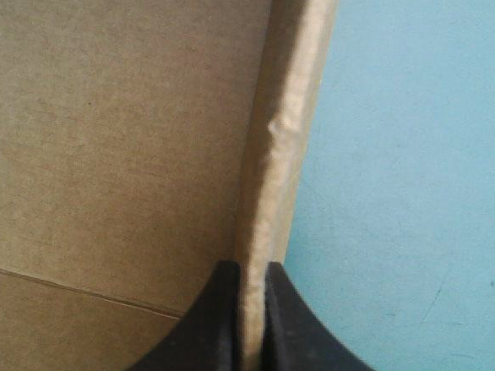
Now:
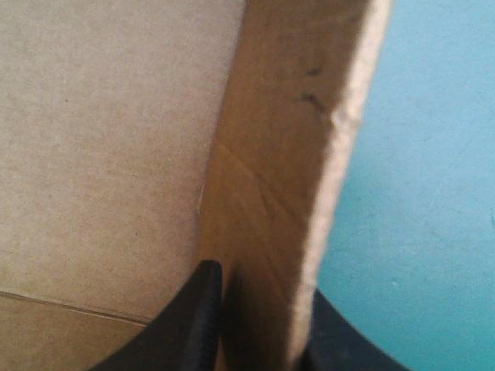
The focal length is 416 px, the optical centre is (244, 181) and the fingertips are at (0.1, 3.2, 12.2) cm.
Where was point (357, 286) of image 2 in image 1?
[323, 264]
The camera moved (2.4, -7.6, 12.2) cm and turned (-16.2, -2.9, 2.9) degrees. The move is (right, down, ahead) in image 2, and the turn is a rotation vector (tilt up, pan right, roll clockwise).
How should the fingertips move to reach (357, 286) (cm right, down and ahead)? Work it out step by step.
Match in image 1: (323, 264)
Lens distortion: small
Without the rotation = (323, 264) rotated by (16.2, 2.9, -2.9) degrees = (345, 141)
Shift in y = 141 - 286 = -145 px
Pixels from centre = 141 - 181 = -40 px
Depth = (focal length × move down - pixels from centre × move ahead) / shift = (416 × (-7.6) - (-40) × 12.2) / (-145) = (-3161.6 - (-488)) / (-145) = -2673.6 / (-145) = 18.4 cm
Right of the camera = (x - centre x) × depth / focal length = (357 - 244) × 18.4 / 416 = 5.0 cm
Down from the camera = (y - centre y) × depth / focal length = (286 - 181) × 18.4 / 416 = 4.6 cm
Offset = (right, down, depth) - fingertips = (5.0, 4.6, 18.4) - (0.1, 3.2, 12.2) = (4.9, 1.4, 6.2) cm
Between the fingers? no
